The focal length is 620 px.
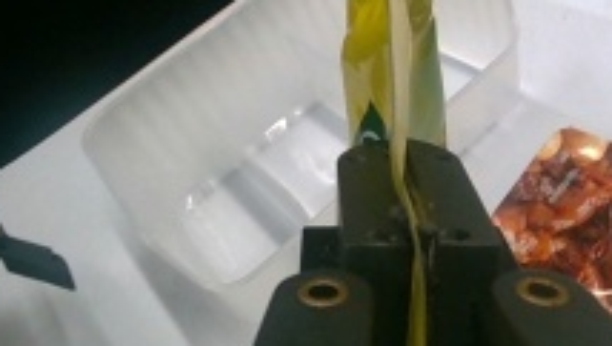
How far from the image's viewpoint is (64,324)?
1.326ft

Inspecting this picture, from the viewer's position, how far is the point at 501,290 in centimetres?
7.1

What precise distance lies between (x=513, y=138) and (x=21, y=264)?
278mm

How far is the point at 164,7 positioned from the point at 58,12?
0.212m

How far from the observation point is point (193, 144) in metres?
0.413

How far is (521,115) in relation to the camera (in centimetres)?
36.5

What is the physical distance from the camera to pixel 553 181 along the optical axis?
12.58 inches

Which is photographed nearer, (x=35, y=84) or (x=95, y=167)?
(x=95, y=167)

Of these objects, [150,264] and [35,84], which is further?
[35,84]

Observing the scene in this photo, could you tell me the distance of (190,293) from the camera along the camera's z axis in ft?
1.248

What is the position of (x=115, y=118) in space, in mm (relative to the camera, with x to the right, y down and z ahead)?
(-113, -33, 377)

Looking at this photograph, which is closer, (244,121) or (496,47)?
(496,47)

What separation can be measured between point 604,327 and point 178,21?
1.361m

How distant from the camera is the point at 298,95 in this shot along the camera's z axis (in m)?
0.438

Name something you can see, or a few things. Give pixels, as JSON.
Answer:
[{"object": "pouch", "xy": [390, 15]}]

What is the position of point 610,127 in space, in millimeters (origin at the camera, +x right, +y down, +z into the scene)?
(169, -25, 335)

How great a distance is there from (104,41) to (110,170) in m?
1.005

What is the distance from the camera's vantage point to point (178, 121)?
15.78 inches
